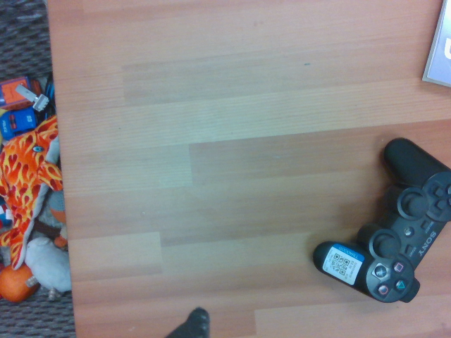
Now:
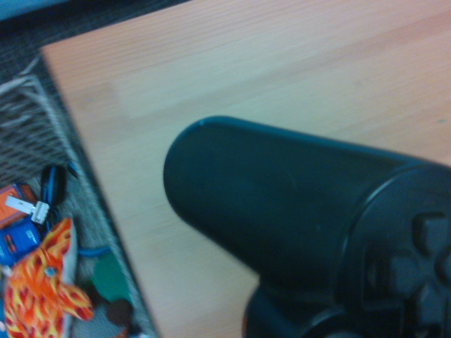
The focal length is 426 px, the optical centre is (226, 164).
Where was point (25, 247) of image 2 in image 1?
[23, 128]
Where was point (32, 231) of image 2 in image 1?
[32, 117]
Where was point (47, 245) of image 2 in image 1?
[40, 129]
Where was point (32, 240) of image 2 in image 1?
[30, 124]
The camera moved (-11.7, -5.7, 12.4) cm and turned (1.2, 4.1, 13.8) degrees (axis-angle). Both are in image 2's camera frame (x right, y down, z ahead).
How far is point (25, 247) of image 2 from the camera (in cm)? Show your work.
Match in image 1: (23, 128)
Lens distortion: small
Corrected for the turn = (23, 128) rotated by (-1.2, -4.1, -13.8) degrees = (-17, 191)
Disparity in y = 191 - 247 = -56 px
Pixels from centre = 191 - 164 = 27 px
Depth = (focal length * move down - pixels from centre * move ahead) / disparity = (426 * (-5.7) - 27 * 12.4) / (-56) = (-2428.2 - 334.8) / (-56) = -2763 / (-56) = 49.3 cm
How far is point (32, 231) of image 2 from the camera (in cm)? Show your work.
Match in image 1: (32, 117)
Lens distortion: small
Corrected for the turn = (32, 117) rotated by (-1.2, -4.1, -13.8) degrees = (-10, 177)
Disparity in y = 177 - 231 = -54 px
Pixels from centre = 177 - 164 = 13 px
Depth = (focal length * move down - pixels from centre * move ahead) / disparity = (426 * (-5.7) - 13 * 12.4) / (-54) = (-2428.2 - 161.2) / (-54) = -2589.4 / (-54) = 48.0 cm
